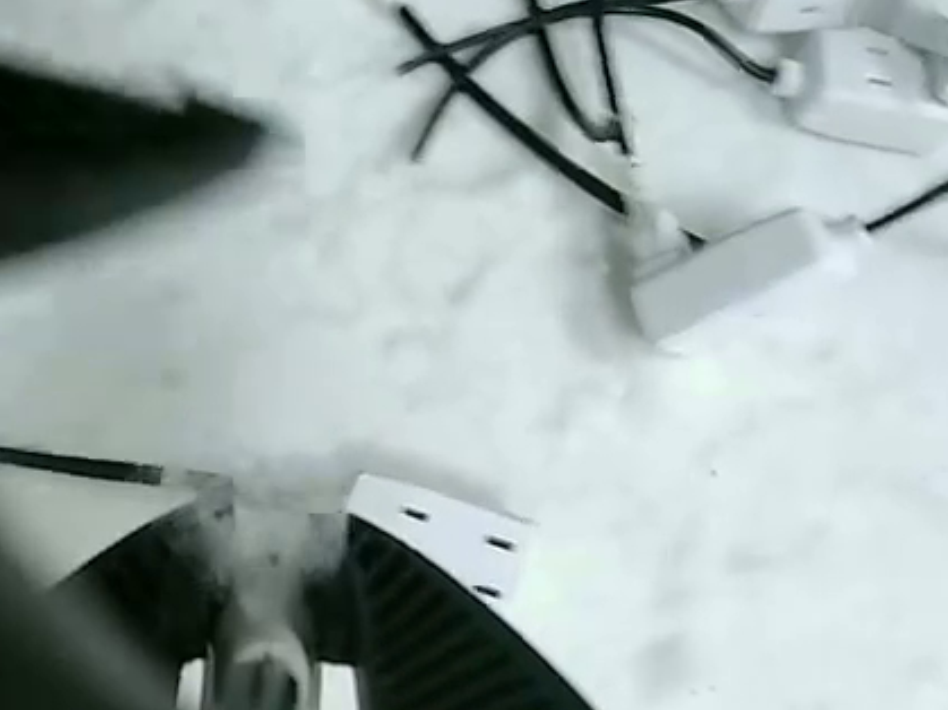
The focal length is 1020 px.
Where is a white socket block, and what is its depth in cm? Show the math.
Location: (865, 87)
Edge pixels: (872, 144), (894, 40)
Span in pixels = √((894 − 872)² + (144 − 40)²) = 106 px
Actual span ≈ 3.1 cm
Distance = focal length × actual span / span in pixels = 1020 × 3.1 / 106 = 29.8 cm
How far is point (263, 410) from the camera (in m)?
0.27
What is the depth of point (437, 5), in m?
0.33
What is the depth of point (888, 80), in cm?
30.8
